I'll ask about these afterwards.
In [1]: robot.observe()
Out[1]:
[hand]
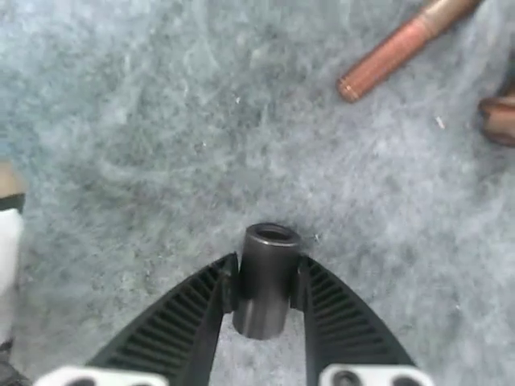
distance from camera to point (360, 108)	11.5 cm
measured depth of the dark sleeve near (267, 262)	11.0 cm
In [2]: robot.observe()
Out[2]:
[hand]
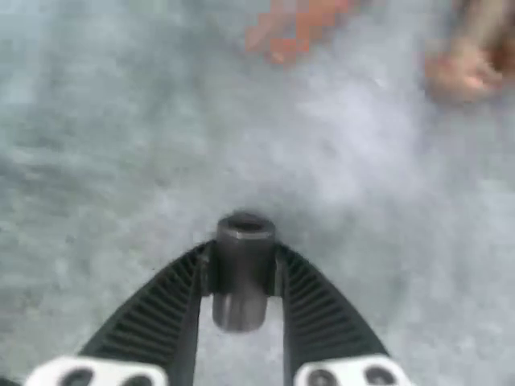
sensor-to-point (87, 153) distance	11.6 cm
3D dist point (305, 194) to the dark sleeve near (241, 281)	3.4 cm
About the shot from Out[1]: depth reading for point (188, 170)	12.2 cm
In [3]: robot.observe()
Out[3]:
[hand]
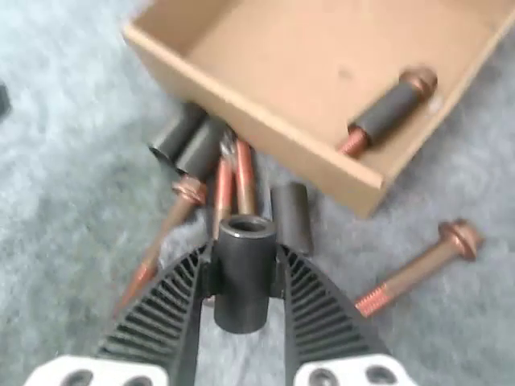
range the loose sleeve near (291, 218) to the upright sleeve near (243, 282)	6.3 cm
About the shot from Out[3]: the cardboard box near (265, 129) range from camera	16.3 cm
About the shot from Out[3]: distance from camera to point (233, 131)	19.8 cm
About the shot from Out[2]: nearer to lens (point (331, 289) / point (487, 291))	point (331, 289)
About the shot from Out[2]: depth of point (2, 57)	10.7 cm
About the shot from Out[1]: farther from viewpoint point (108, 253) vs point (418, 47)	point (108, 253)
